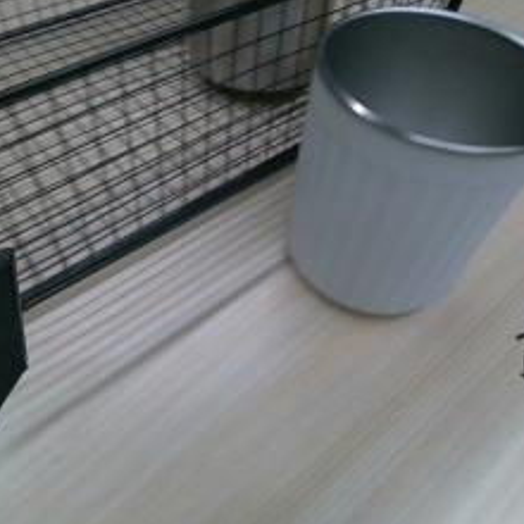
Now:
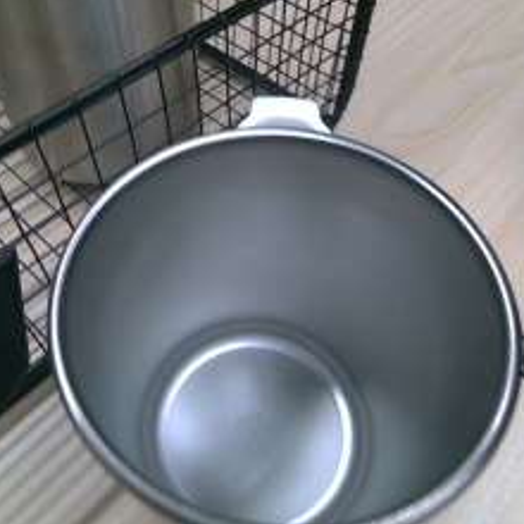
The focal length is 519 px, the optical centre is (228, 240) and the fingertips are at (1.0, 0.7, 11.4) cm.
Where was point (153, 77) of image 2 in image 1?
out of view
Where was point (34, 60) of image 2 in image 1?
out of view
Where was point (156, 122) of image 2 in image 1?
[295, 33]
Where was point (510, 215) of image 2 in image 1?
out of view
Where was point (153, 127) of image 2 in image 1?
[293, 37]
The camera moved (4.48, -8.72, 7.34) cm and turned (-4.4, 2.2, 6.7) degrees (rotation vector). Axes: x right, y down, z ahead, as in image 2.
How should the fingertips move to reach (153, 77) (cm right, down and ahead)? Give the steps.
Match in image 1: out of view, so can't triangulate
Estimated depth ≈ 19.7 cm
Right of the camera = (x - centre x) × depth / focal length = (153 - 228) × 19.7 / 519 = -2.8 cm
Down from the camera = (y - centre y) × depth / focal length = (77 - 240) × 19.7 / 519 = -6.2 cm
From the fingertips = (right, down, depth) - fingertips = (-2.8, -6.2, 19.7) - (1.0, 0.7, 11.4) = (-3.8, -6.9, 8.3) cm
Is that point where the fingertips would close? no
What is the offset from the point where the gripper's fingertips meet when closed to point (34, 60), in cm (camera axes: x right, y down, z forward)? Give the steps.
Match in image 1: out of view, so can't triangulate
Estimated depth ≈ 18.1 cm
Right of the camera = (x - centre x) × depth / focal length = (34 - 228) × 18.1 / 519 = -6.8 cm
Down from the camera = (y - centre y) × depth / focal length = (60 - 240) × 18.1 / 519 = -6.3 cm
From the fingertips = (right, down, depth) - fingertips = (-6.8, -6.3, 18.1) - (1.0, 0.7, 11.4) = (-7.8, -7.0, 6.7) cm
Is that point where the fingertips would close? no
